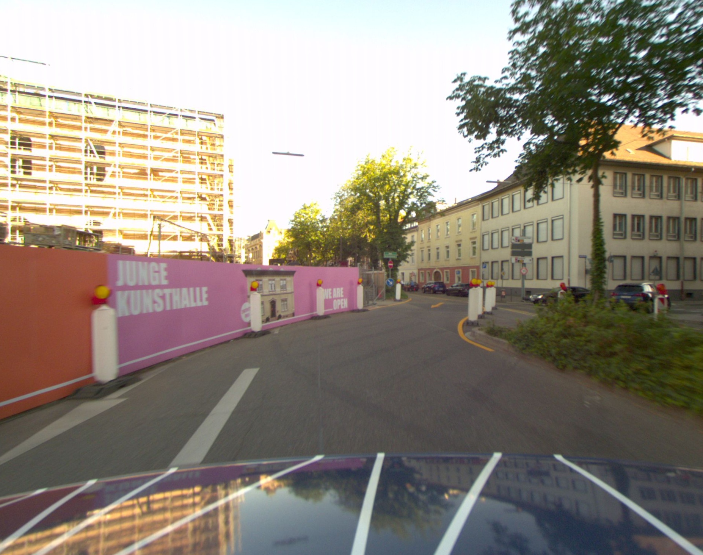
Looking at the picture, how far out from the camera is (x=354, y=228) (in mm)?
39570

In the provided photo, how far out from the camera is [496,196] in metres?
37.2

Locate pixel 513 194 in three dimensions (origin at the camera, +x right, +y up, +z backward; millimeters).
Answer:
(16904, 8518, -34353)

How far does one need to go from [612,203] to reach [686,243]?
824 cm

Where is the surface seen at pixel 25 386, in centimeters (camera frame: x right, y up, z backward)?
(-384, -131, -448)

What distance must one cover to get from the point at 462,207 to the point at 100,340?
44101mm

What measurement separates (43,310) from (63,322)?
325 mm

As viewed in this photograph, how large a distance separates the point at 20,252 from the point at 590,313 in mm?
17345

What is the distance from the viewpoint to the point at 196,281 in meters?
7.91

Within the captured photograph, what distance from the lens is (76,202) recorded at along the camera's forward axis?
3472cm

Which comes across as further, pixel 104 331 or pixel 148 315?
pixel 148 315

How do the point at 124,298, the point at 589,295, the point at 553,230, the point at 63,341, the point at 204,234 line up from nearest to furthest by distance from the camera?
the point at 63,341, the point at 124,298, the point at 589,295, the point at 553,230, the point at 204,234

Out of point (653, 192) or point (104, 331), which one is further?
point (653, 192)

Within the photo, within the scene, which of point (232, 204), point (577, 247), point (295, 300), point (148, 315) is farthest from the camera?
point (232, 204)

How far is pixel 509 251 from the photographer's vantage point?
114 ft

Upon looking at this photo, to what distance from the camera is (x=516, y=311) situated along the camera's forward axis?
18.2 m

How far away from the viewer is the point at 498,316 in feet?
49.8

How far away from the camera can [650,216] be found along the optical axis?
1055 inches

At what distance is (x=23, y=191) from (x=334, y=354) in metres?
39.9

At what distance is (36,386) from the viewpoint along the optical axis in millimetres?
4608

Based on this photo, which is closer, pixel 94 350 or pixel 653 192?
pixel 94 350

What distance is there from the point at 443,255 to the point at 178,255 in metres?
33.1

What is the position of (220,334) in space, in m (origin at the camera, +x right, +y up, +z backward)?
(-3.10, -1.38, -8.70)
